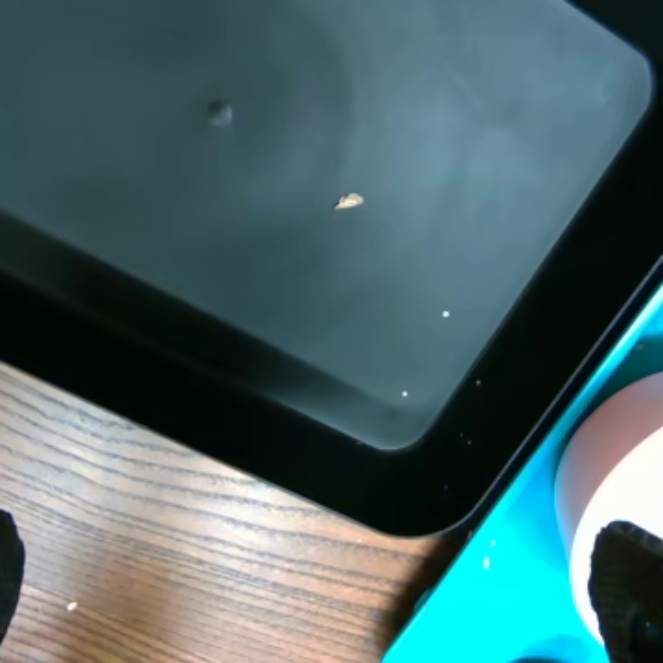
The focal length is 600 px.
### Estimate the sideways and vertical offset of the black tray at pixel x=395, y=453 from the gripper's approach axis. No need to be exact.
right: 34 millimeters, down: 75 millimeters

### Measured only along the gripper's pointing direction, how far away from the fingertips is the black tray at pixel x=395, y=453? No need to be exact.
121 millimeters

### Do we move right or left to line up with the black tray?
right

